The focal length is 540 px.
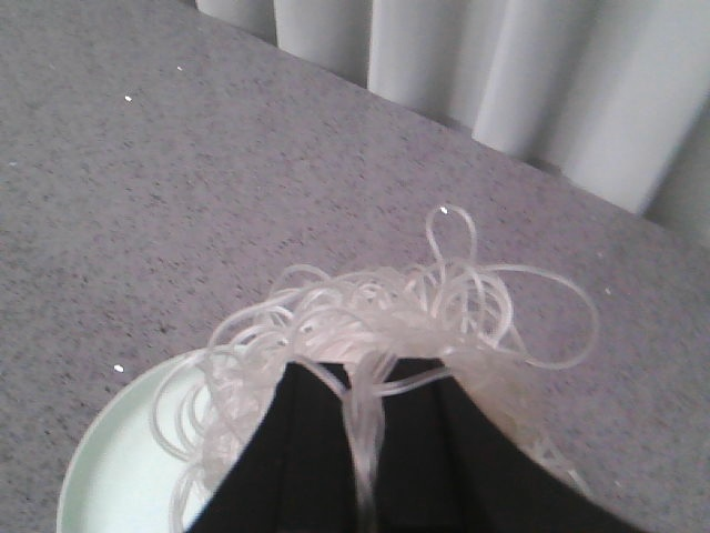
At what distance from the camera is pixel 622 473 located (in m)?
0.354

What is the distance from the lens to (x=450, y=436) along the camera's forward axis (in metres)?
0.085

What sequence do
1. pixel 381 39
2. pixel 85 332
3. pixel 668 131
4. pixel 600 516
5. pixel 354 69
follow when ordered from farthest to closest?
pixel 354 69, pixel 381 39, pixel 668 131, pixel 85 332, pixel 600 516

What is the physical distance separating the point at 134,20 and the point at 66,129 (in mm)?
201

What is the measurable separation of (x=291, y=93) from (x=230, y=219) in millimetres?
184

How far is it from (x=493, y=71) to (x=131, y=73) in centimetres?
38.3

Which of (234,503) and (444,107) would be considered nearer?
(234,503)

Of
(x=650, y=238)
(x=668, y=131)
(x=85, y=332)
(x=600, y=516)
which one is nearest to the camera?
(x=600, y=516)

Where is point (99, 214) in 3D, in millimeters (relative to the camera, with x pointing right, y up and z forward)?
(-218, 33, 475)

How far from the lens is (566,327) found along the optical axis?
0.421 metres

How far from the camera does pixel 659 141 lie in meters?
0.442

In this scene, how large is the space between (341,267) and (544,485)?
14.84 inches

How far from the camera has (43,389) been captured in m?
0.377

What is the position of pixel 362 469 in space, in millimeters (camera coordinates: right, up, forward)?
(2, -35, 88)

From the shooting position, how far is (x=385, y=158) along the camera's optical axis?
0.531 meters

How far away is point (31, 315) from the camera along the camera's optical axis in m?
0.412

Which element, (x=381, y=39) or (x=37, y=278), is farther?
(x=381, y=39)

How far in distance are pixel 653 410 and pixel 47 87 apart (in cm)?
63.2

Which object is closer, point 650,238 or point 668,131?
point 668,131

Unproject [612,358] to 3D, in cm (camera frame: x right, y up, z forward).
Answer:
(19.3, -7.7, 40.6)

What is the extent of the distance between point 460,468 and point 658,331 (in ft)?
1.336

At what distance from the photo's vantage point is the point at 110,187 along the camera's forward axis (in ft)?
1.626

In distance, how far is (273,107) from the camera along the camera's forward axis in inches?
22.54
